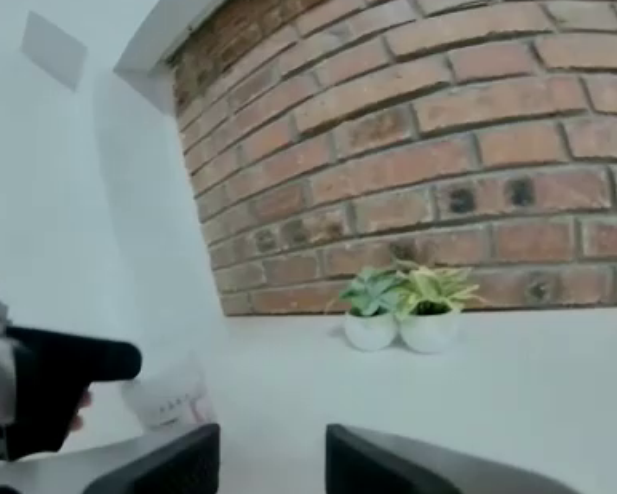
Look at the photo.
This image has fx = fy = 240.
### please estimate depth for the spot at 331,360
Somewhere near 25.1 cm.

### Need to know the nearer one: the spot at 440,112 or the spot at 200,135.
The spot at 440,112 sits closer.

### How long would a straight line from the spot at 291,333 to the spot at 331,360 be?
I'd say 11.6 cm.

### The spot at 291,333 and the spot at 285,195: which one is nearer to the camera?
The spot at 291,333 is the nearer one.

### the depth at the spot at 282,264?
Around 44.2 cm.

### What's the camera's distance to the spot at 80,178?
It's roughly 36.6 cm from the lens.

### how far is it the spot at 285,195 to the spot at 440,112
roughly 26.2 cm

